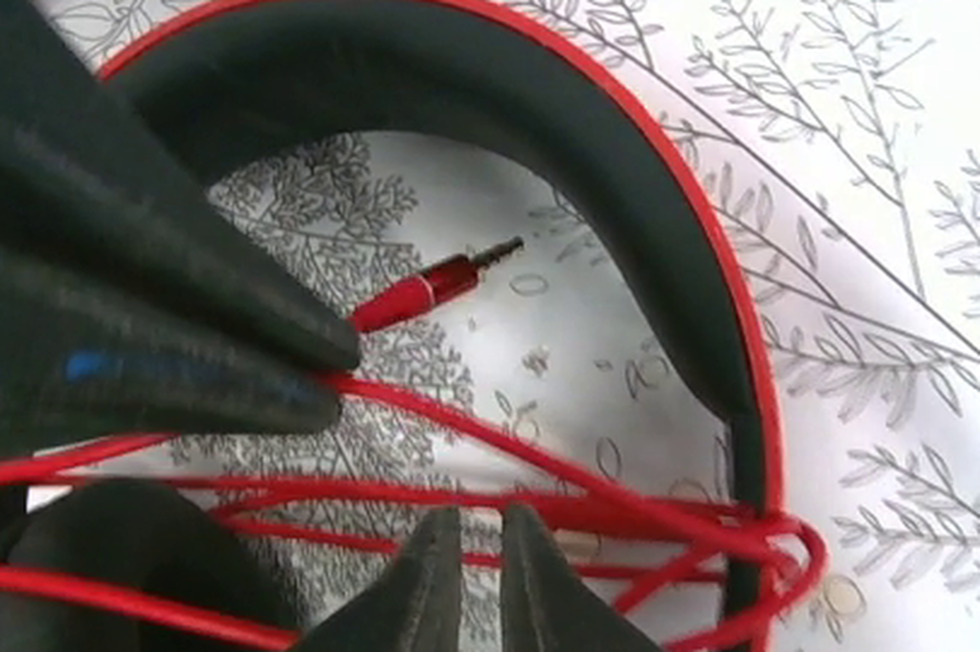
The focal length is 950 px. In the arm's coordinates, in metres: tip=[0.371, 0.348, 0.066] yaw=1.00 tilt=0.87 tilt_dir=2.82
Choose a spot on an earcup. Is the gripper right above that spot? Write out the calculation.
Earcup: pixel (133, 532)
Where the gripper would land: (548, 495)
Error right in the image ≈ -0.067 m
Error up in the image ≈ -0.004 m
Image right, in the arm's axes = (cos(yaw), sin(yaw)) = (cos(1.00), sin(1.00)) = (0.540, 0.841)
Image up, in the arm's axes = (-sin(yaw), cos(yaw)) = (-0.841, 0.540)
Move = error right * image right + error up * image up = -0.067 * (0.540, 0.841) + (-0.004) * (-0.841, 0.540) = (-0.033, -0.059) m
Target = tip + move = (0.371, 0.348) + (-0.033, -0.059) = (0.338, 0.289) m
Length of the move = sqrt((-0.033)^2 + (-0.059)^2) = 0.068 m
Lined up (within 0.02 m)? 0.068 >= 0.02, so no
